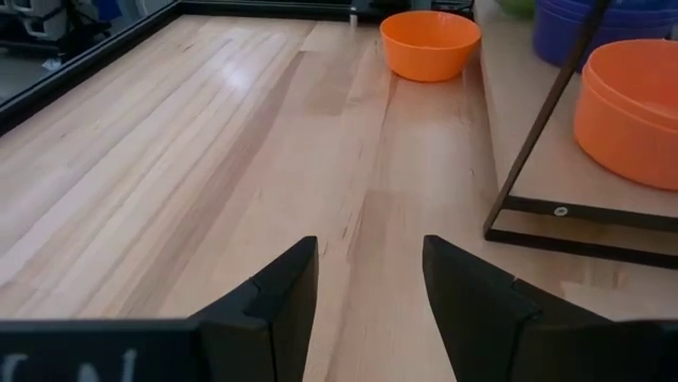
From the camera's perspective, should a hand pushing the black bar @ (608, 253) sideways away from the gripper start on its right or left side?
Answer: left
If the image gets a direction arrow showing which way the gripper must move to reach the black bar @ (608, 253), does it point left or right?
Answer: right
